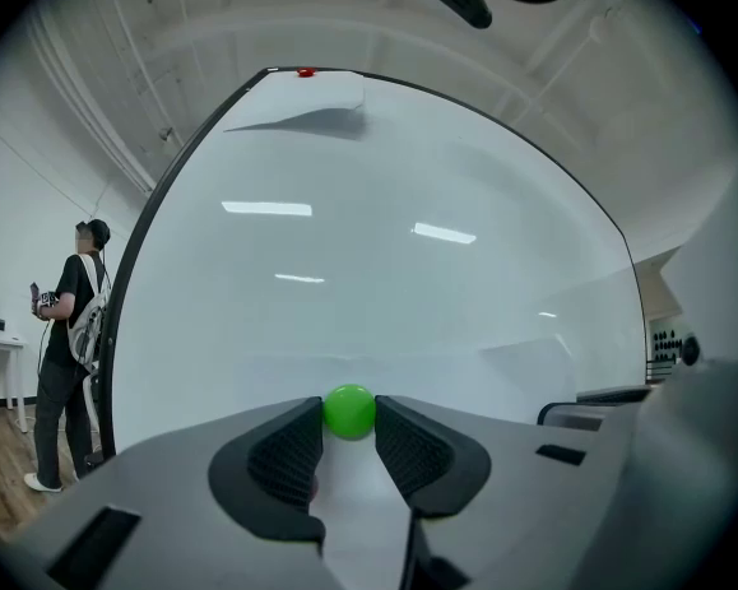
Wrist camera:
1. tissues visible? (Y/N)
N.
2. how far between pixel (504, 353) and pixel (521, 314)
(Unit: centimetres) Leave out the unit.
4.2
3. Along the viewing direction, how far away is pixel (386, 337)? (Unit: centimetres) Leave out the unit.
11.3
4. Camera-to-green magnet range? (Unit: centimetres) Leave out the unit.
10.6
